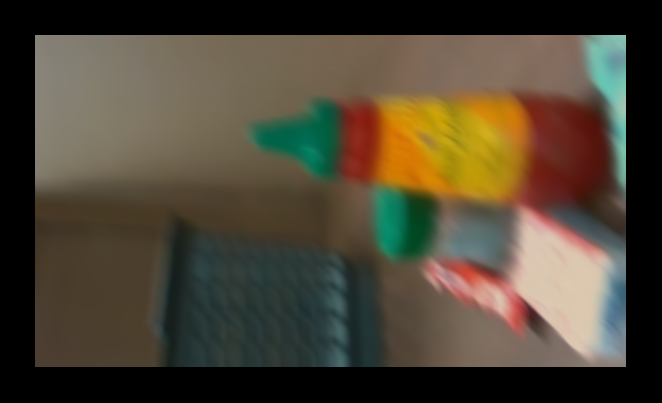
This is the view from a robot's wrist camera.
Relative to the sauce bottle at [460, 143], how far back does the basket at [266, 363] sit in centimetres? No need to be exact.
35 cm
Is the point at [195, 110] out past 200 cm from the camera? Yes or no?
No
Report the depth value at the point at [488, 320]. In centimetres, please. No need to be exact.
39 cm
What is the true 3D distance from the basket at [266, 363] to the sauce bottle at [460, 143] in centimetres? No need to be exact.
44 cm
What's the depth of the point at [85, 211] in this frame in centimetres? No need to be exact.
110 cm
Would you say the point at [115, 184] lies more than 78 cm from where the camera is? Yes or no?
Yes
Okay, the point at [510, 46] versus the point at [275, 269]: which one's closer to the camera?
The point at [510, 46]
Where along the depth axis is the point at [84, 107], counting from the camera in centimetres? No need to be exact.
85 cm
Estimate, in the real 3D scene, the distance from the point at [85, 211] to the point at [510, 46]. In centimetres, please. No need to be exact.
100 cm
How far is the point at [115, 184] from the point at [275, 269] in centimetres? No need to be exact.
61 cm
